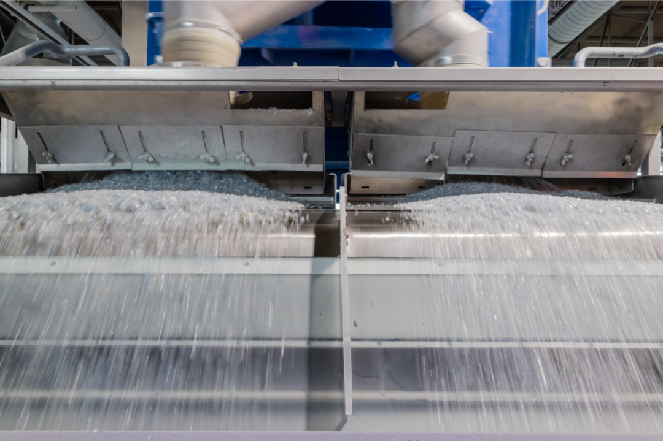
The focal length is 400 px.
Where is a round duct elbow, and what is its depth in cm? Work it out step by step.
Location: (201, 43)
Edge pixels: (163, 38), (240, 49)
Apparent size = sqrt((240 - 163)^2 + (49 - 38)^2) = 78 px
Actual size: about 20.9 cm
Distance = focal length * actual size / apparent size = 400 * 20.9 / 78 = 107.2 cm
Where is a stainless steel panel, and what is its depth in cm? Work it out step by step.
Location: (149, 108)
Edge pixels: (11, 106), (321, 114)
Apparent size = sqrt((321 - 11)^2 + (114 - 106)^2) = 310 px
Actual size: about 86.3 cm
Distance = focal length * actual size / apparent size = 400 * 86.3 / 310 = 111.4 cm
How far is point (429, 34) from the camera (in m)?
1.18
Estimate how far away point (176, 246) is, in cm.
80.3
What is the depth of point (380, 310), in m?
0.80
